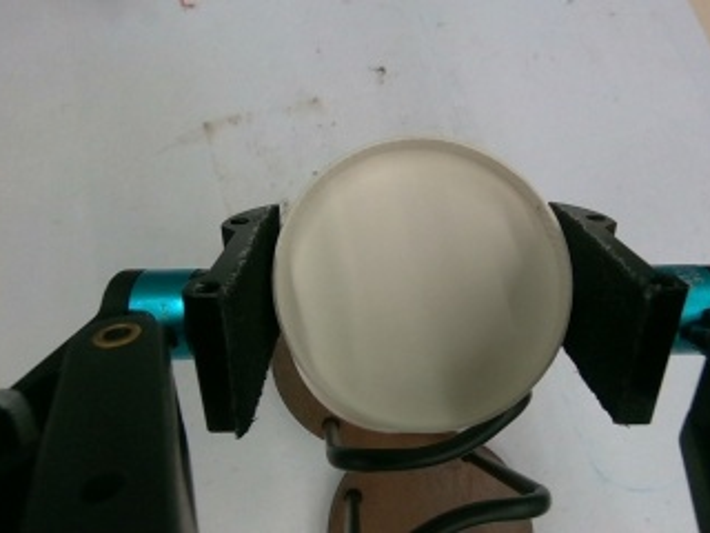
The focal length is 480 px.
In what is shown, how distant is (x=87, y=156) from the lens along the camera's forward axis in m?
0.295

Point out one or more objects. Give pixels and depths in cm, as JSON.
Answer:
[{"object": "white paper cup", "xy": [420, 285], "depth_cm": 9.4}]

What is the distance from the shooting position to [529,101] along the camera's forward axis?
32.1cm

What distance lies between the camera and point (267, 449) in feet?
0.856

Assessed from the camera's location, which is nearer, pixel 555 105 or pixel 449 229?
pixel 449 229

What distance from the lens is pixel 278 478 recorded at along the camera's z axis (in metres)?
0.258

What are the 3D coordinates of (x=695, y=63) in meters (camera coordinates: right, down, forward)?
(0.247, -0.147, 0.337)

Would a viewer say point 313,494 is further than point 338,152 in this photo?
No

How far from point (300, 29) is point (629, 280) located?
30.6 cm

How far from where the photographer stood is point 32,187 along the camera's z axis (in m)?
0.288

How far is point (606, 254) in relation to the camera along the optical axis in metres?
0.085

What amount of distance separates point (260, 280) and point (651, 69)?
361mm

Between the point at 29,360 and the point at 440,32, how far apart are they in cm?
32.3

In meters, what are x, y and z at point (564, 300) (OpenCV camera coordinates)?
(0.040, 0.007, 0.090)

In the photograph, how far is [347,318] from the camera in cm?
9.3

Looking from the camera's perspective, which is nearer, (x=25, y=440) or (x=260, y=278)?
(x=25, y=440)

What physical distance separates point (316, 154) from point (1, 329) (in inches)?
7.92

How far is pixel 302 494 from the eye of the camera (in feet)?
0.842
